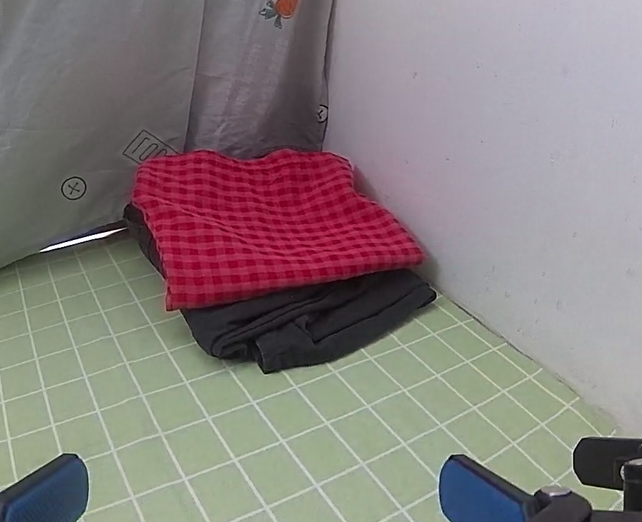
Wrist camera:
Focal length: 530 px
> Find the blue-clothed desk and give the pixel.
Blue-clothed desk not found
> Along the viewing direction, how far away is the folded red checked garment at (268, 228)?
55.5 cm
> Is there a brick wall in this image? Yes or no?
No
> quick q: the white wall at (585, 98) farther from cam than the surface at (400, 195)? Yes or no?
No
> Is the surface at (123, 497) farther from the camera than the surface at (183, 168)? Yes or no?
No
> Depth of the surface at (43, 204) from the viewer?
53.1 cm
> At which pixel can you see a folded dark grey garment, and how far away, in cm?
(314, 325), 46.3 cm
